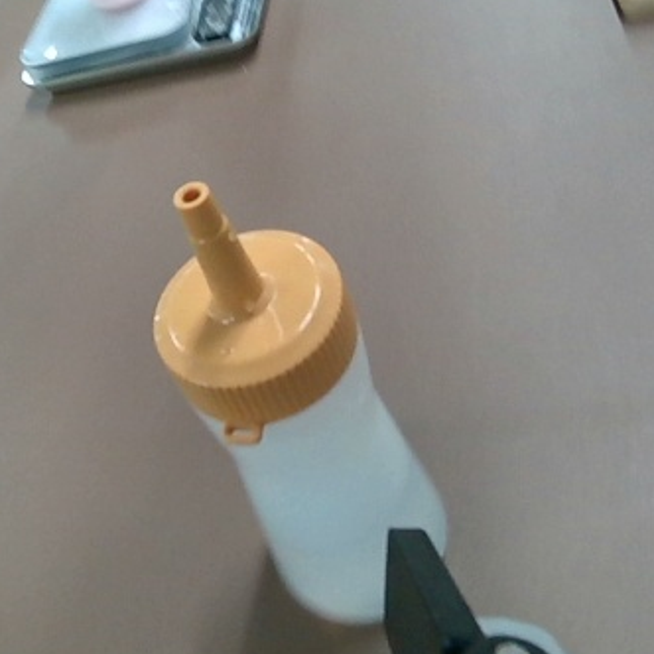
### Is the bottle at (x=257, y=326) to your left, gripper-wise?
no

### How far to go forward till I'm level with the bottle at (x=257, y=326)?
3.2 cm

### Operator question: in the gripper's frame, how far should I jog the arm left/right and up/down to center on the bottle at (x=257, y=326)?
right by 2.0 cm, up by 4.1 cm

